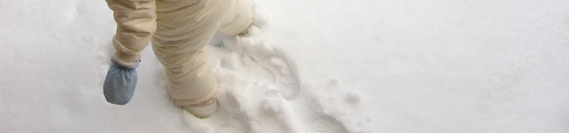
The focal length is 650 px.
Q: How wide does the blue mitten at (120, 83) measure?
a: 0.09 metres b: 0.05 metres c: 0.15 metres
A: a: 0.09 metres
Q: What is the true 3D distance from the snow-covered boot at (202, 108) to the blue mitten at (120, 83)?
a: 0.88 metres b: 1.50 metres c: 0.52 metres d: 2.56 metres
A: c: 0.52 metres
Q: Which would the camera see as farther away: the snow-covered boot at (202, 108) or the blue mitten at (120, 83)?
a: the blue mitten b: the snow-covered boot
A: b: the snow-covered boot
